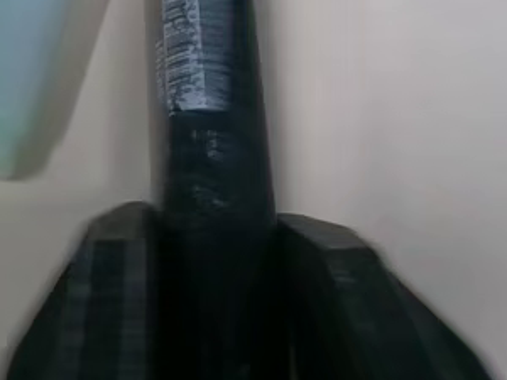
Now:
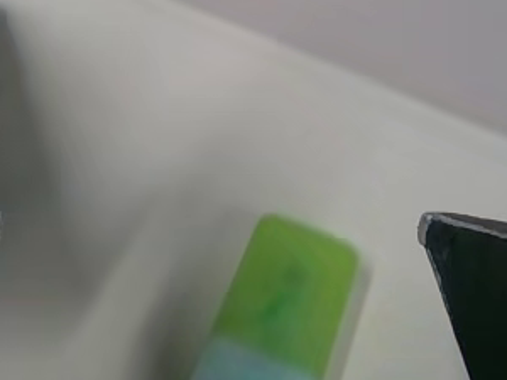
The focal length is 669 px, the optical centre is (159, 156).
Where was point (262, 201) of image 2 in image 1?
out of view
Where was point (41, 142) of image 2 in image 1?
out of view
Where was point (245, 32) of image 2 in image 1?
out of view
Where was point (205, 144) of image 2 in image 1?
out of view
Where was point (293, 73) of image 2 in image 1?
out of view
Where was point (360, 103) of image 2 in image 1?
out of view
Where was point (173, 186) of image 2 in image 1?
out of view
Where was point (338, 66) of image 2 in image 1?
out of view
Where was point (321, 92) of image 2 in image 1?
out of view
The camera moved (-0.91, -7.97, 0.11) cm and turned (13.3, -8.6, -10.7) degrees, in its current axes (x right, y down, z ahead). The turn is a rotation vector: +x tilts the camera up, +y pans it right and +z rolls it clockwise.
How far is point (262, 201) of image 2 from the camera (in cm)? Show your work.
Match in image 1: out of view, so can't triangulate
Estimated depth ≈ 18.1 cm
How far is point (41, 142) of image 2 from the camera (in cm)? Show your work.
Match in image 1: out of view, so can't triangulate
Estimated depth ≈ 19.0 cm
